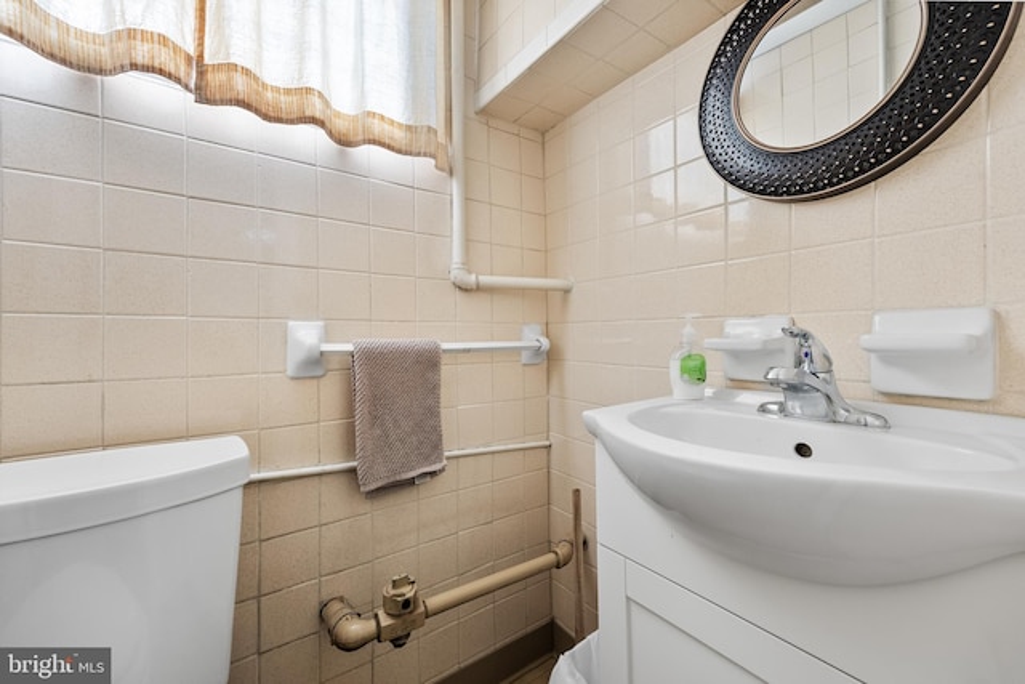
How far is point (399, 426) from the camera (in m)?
0.971
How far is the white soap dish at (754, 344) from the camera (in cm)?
78.1
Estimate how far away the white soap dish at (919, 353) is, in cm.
58.5
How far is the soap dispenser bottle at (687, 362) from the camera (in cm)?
82.8
